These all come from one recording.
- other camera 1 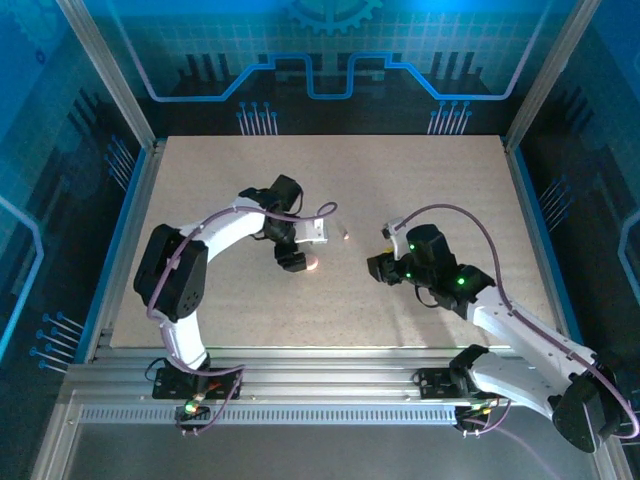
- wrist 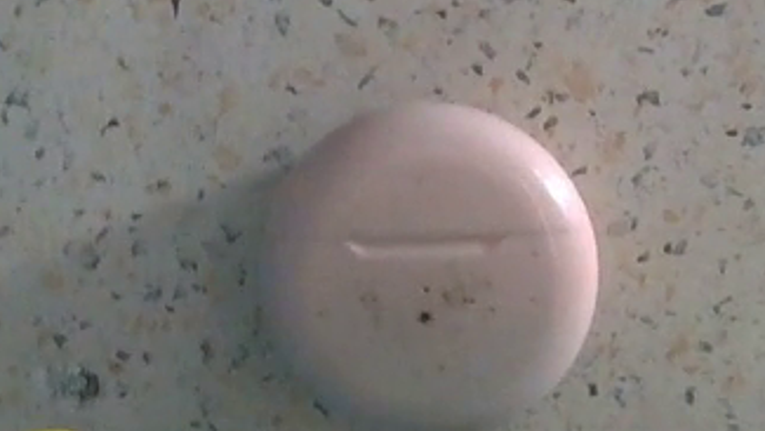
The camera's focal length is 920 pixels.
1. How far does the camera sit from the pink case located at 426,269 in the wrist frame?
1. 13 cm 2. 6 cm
1. 13 cm
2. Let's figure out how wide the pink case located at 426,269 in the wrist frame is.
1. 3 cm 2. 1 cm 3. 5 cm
3. 5 cm
